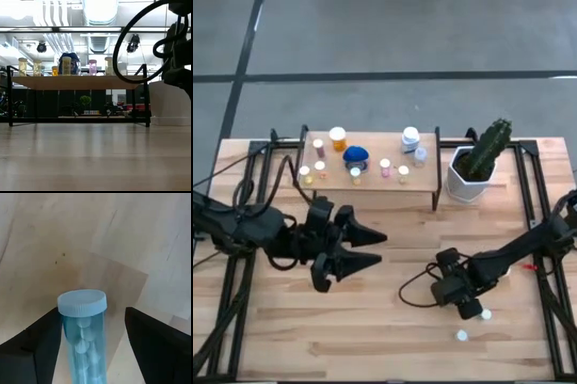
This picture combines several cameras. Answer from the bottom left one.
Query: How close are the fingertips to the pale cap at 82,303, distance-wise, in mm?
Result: 28 millimetres
